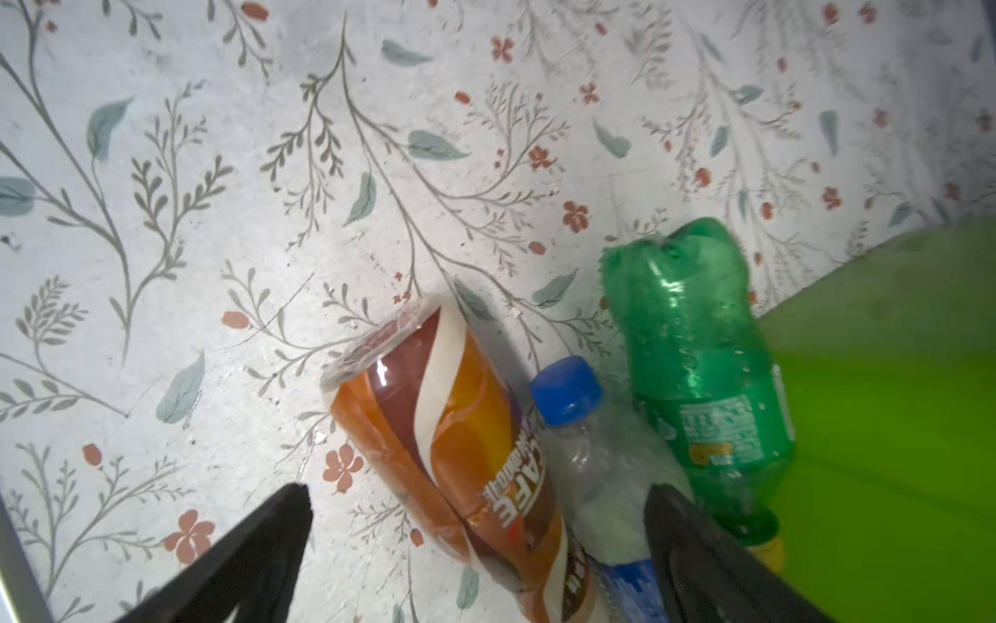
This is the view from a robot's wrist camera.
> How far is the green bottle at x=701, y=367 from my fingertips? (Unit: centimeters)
roughly 11.2 centimetres
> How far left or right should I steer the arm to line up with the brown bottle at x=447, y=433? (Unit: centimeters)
0.9 centimetres left
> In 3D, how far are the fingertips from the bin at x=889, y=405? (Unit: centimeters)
roughly 16.2 centimetres
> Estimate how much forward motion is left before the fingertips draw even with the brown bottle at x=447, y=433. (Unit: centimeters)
roughly 2.1 centimetres
